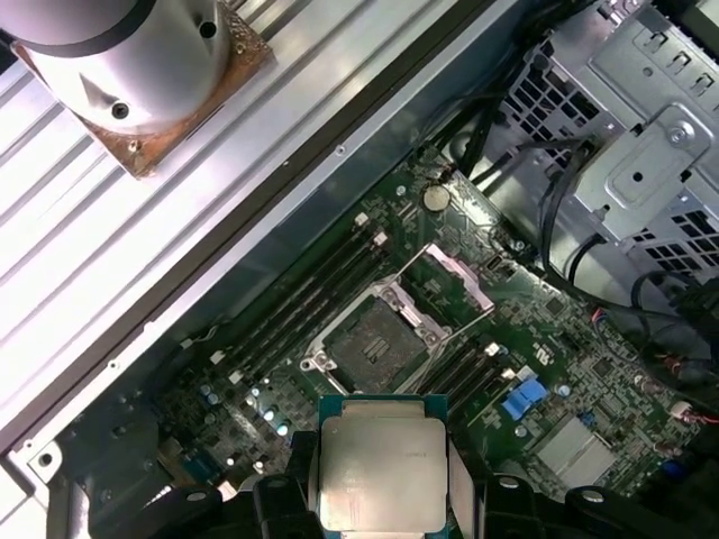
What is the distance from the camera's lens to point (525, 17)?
0.286m

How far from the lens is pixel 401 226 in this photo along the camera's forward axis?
0.346 meters

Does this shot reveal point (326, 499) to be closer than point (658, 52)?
Yes

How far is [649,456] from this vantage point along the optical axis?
0.332 m

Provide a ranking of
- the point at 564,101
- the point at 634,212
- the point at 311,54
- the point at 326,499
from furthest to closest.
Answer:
the point at 311,54
the point at 564,101
the point at 634,212
the point at 326,499

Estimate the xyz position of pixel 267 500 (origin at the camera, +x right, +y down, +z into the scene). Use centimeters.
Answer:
(-2.0, 5.1, 10.1)

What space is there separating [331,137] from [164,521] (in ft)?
0.511

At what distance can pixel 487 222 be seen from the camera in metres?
0.345

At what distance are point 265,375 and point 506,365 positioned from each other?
0.591ft

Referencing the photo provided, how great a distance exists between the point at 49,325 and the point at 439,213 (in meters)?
0.331

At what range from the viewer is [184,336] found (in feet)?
0.941

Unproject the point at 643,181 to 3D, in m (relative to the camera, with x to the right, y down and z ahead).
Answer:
(0.170, -0.055, 0.263)

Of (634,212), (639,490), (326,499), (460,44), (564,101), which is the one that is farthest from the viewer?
(639,490)

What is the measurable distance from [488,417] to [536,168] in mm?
201

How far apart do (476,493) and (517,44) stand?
1.033 ft

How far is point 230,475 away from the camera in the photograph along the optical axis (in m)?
0.330

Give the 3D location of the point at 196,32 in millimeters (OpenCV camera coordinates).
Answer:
(-119, -179, 327)

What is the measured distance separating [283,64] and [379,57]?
3.20 inches

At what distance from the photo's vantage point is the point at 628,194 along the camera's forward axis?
26.3 cm

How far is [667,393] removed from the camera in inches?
13.19

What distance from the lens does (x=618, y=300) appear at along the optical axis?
353mm

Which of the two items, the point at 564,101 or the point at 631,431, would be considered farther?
the point at 631,431

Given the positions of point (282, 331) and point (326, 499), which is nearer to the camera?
point (326, 499)
